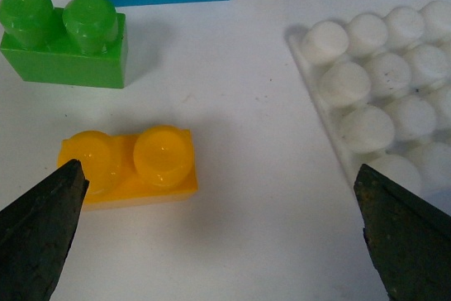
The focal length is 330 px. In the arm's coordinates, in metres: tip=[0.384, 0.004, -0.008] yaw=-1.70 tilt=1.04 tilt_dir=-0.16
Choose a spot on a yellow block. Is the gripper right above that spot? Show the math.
Yellow block: pixel (134, 166)
Where the gripper would land: (190, 229)
Offset right in the image ≈ -0.031 m
Offset up in the image ≈ 0.019 m
Image right, in the arm's axes = (cos(yaw), sin(yaw)) = (cos(-1.70), sin(-1.70)) = (-0.129, -0.992)
Image up, in the arm's axes = (-sin(yaw), cos(yaw)) = (0.992, -0.129)
Move = offset right · image right + offset up · image up = -0.031 · (-0.129, -0.992) + 0.019 · (0.992, -0.129) = (0.023, 0.028) m
New position = tip + move = (0.384, 0.004) + (0.023, 0.028) = (0.407, 0.032) m
Distance to move = √(0.023² + 0.028²) = 0.036 m
Lined up (within 0.02 m)? 0.036 ≥ 0.02, so no
